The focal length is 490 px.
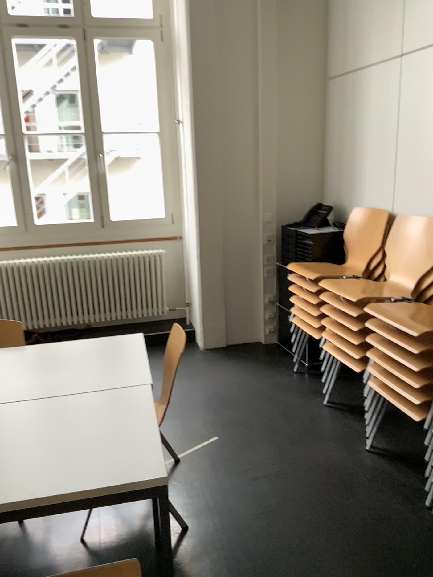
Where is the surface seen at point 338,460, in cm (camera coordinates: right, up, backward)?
(65, -92, -264)

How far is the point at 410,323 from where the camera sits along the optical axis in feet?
7.32

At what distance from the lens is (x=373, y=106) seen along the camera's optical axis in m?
3.28

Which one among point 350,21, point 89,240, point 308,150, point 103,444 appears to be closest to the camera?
point 103,444

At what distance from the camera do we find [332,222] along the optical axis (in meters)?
3.75

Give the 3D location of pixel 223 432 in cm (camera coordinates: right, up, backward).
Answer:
(4, -86, -294)

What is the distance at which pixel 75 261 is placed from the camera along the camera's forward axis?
166 inches

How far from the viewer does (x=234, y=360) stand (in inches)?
158

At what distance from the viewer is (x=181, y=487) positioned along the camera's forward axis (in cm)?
246

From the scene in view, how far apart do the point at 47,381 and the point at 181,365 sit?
1.95 metres

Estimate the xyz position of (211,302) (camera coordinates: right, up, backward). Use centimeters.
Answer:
(-4, -12, -411)

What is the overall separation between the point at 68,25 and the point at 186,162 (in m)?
1.39

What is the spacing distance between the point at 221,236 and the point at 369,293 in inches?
61.6

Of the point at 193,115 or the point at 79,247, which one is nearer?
the point at 193,115

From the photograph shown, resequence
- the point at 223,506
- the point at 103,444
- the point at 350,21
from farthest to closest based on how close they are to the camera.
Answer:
1. the point at 350,21
2. the point at 223,506
3. the point at 103,444

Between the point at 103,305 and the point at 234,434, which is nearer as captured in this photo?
the point at 234,434

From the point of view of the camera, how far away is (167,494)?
2.40 metres

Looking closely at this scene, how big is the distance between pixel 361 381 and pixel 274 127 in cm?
207

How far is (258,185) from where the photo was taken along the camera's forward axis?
4009 millimetres

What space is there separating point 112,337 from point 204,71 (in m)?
2.30

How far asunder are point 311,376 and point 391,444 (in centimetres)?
99

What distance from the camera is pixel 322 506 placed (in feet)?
7.56
